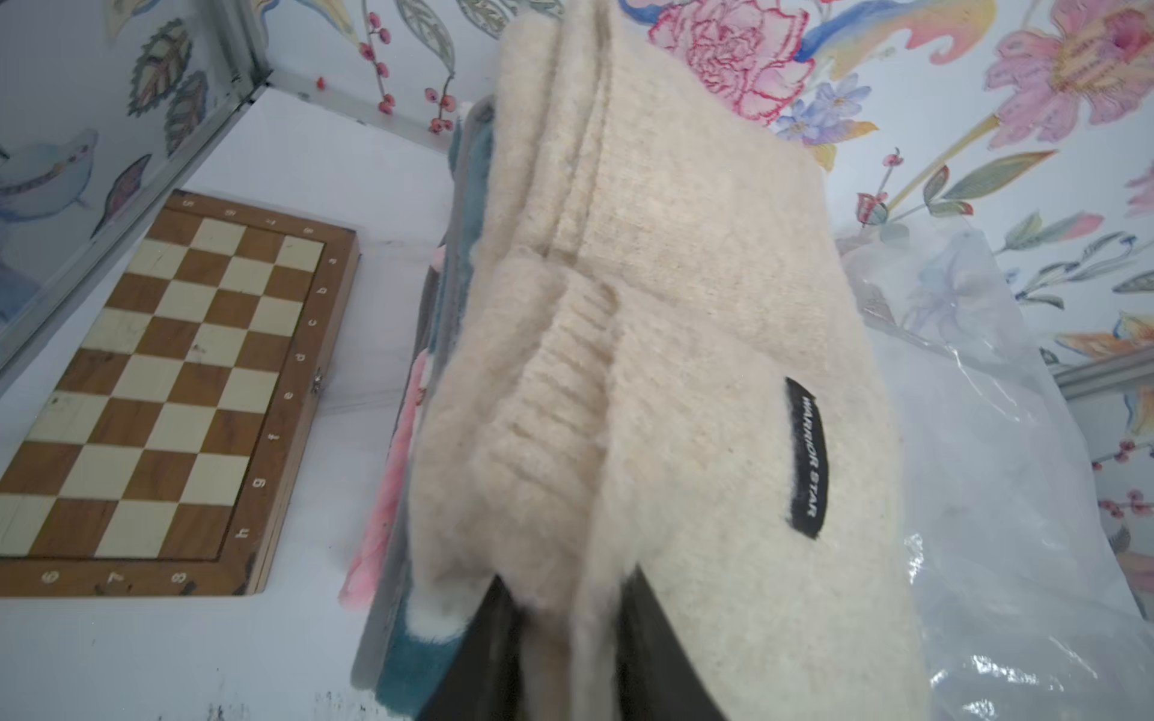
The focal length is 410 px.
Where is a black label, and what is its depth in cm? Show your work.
Position in the image: (805, 458)
Endpoints: (805, 389), (810, 538)
Apparent span = sqrt((810 - 805)**2 + (538 - 389)**2) = 149 px
Actual span ~ 5.4 cm
Depth = focal length * actual span / apparent span = 410 * 5.4 / 149 = 14.9 cm
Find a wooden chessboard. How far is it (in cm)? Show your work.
Position in the image: (157, 387)
Endpoints: (114, 595), (227, 202)
Apparent span = sqrt((227 - 114)**2 + (595 - 202)**2) = 409 px
Actual span ~ 23.7 cm
Depth = focal length * actual span / apparent span = 410 * 23.7 / 409 = 23.8 cm
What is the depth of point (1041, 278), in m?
0.520
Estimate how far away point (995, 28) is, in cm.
32.8
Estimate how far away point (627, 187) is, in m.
0.175
